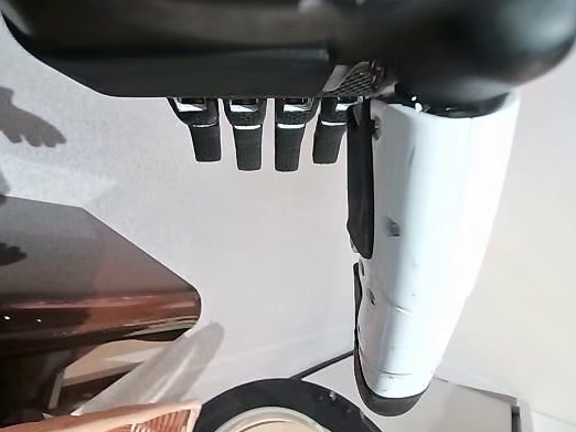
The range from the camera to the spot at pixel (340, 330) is 60.8 in.
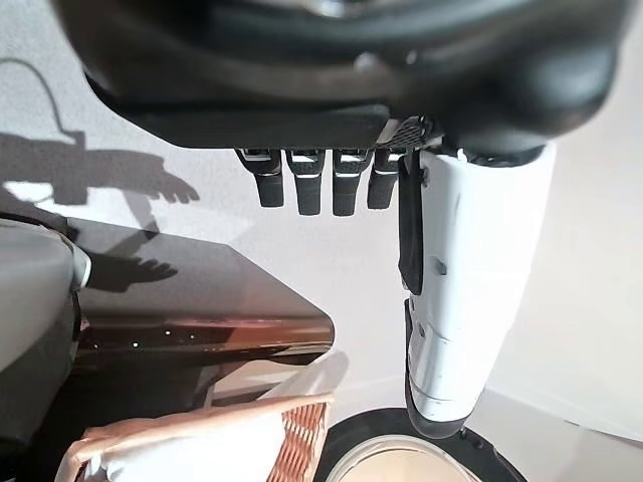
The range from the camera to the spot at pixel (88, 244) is 15.4 in.
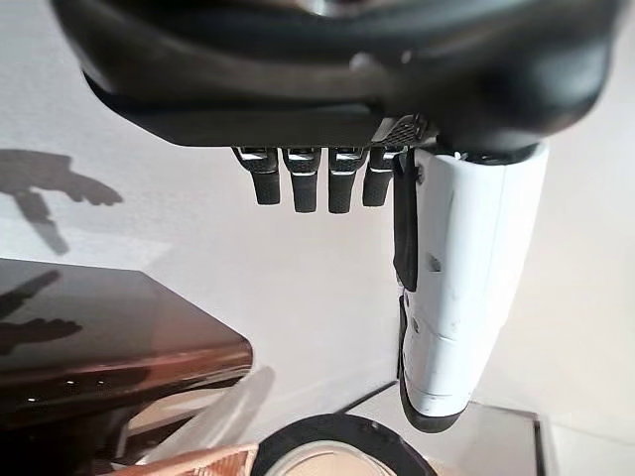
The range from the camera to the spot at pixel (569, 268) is 43.6 in.
